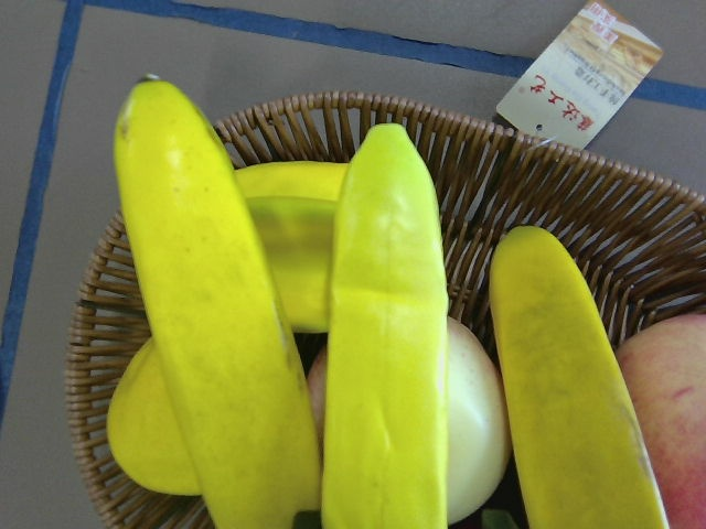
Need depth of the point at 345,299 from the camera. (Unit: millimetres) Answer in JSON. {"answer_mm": 137}
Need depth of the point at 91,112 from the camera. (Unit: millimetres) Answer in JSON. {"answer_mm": 255}
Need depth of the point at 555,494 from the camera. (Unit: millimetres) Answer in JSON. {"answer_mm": 152}
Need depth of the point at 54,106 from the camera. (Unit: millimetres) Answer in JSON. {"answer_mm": 256}
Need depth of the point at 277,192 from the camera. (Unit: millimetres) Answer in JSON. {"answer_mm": 195}
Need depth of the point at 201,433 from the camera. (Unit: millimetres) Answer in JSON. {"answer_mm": 141}
